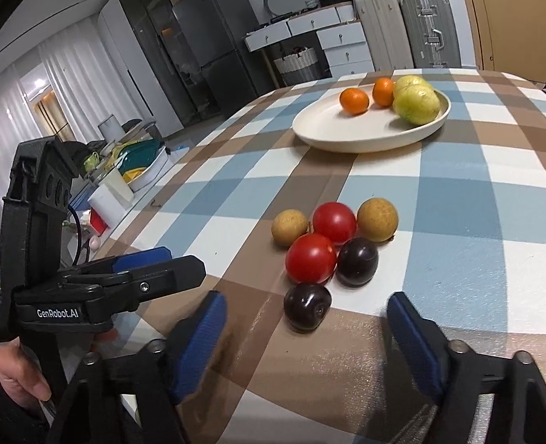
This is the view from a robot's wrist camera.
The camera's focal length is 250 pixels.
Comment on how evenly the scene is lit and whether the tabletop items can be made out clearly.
The scene is lit well enough that the tabletop items can be made out clearly.
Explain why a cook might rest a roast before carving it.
Resting lets the juices settle back through the meat, so less runs out when it is carved.
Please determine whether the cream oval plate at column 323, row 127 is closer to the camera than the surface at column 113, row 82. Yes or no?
yes
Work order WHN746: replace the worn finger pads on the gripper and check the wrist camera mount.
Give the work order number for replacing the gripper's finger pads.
The work order number is WHN746.
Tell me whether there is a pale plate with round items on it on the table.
Yes, a pale plate holding several round items sits toward the back of the table.
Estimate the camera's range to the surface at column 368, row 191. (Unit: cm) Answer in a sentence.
The surface at column 368, row 191 has a depth from the camera of 22.4 cm.
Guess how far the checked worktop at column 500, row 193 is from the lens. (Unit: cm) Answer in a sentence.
In camera coordinates, the checked worktop at column 500, row 193 has a depth of 15.3 cm.
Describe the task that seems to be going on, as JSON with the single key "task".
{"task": "picking up round, fruit-like items from a table, possibly to put them on a plate"}
